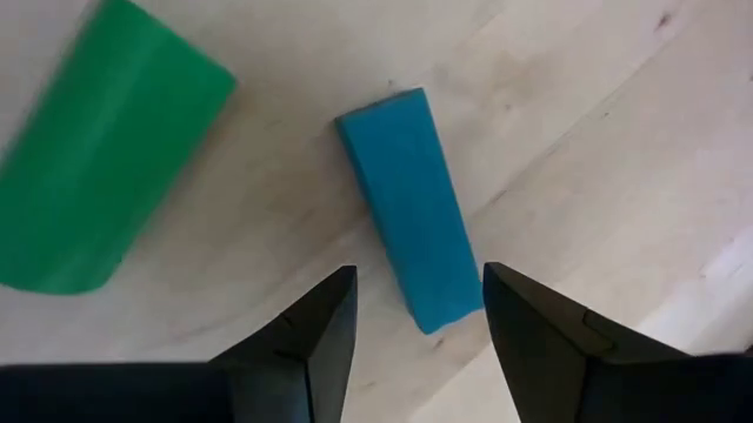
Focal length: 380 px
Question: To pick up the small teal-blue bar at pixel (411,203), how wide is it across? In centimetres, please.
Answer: ~2.5 cm

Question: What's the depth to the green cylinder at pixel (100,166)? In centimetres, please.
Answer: ~7.9 cm

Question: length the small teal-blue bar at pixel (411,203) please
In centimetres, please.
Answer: ~7.2 cm

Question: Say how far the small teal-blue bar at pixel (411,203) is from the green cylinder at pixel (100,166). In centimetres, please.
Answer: ~7.5 cm

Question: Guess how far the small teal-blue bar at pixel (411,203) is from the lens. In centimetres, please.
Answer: ~11.2 cm

